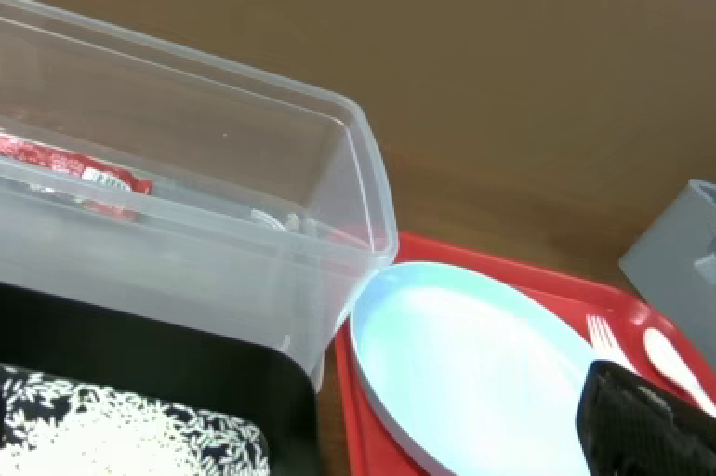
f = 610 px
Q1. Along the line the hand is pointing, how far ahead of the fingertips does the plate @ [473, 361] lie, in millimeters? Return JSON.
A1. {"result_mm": 218}

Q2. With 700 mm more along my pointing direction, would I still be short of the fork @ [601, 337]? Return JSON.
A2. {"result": false}

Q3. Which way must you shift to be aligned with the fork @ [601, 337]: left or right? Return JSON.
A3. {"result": "right"}

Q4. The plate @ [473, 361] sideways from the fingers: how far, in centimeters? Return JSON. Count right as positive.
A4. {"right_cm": 11.4}

